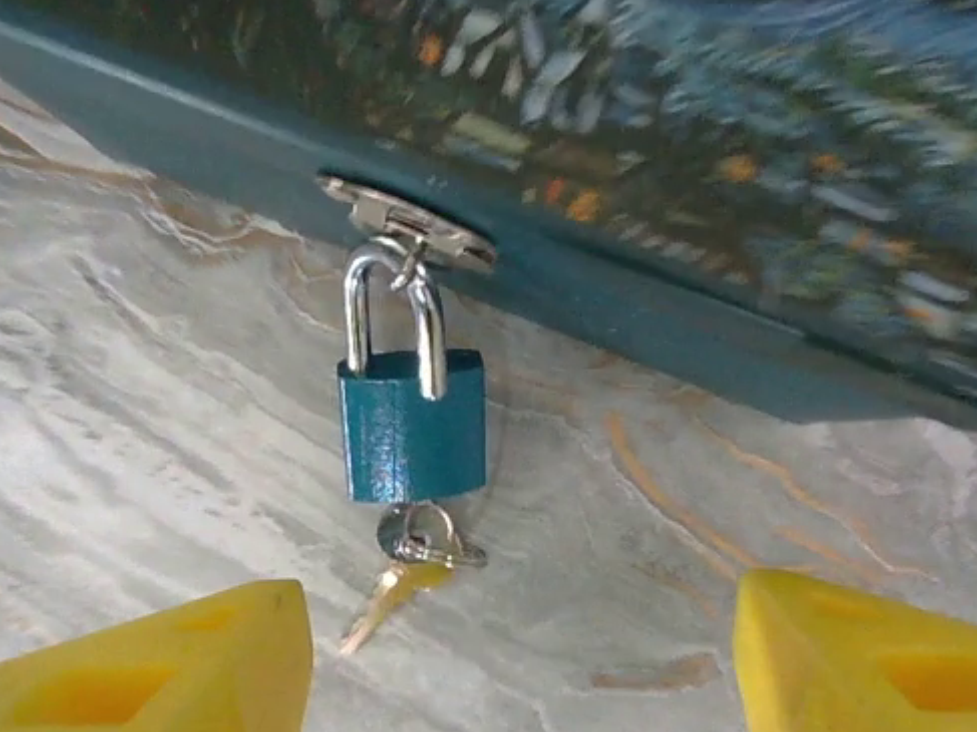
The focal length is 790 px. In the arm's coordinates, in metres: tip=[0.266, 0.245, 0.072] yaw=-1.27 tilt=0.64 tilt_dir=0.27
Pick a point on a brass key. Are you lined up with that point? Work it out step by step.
Brass key: at (384, 598)
Where the gripper would land if it went straight down: (514, 558)
Offset right in the picture: about -0.024 m
Offset up in the picture: about -0.007 m
Picture right, in the arm's axes = (cos(yaw), sin(yaw)) = (cos(-1.27), sin(-1.27)) = (0.296, -0.955)
Picture up, in the arm's axes = (-sin(yaw), cos(yaw)) = (0.955, 0.296)
Move = offset right * picture right + offset up * picture up = -0.024 * (0.296, -0.955) + (-0.007) * (0.955, 0.296) = (-0.014, 0.021) m
Target = tip + move = (0.266, 0.245) + (-0.014, 0.021) = (0.252, 0.266) m
Distance to move = sqrt((-0.014)^2 + 0.021^2) = 0.025 m
Lined up (within 0.02 m)? 0.025 >= 0.02, so no
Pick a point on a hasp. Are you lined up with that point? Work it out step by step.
Hasp: at (402, 215)
Where the gripper would land if it went straight down: (514, 558)
Offset right in the picture: about -0.015 m
Offset up in the picture: about 0.047 m
Picture right, in the arm's axes = (cos(yaw), sin(yaw)) = (cos(-1.27), sin(-1.27)) = (0.296, -0.955)
Picture up, in the arm's axes = (-sin(yaw), cos(yaw)) = (0.955, 0.296)
Move = offset right * picture right + offset up * picture up = -0.015 * (0.296, -0.955) + 0.047 * (0.955, 0.296) = (0.040, 0.028) m
Target = tip + move = (0.266, 0.245) + (0.040, 0.028) = (0.306, 0.273) m
Distance to move = sqrt(0.040^2 + 0.028^2) = 0.049 m
Lined up (within 0.02 m)? 0.049 >= 0.02, so no
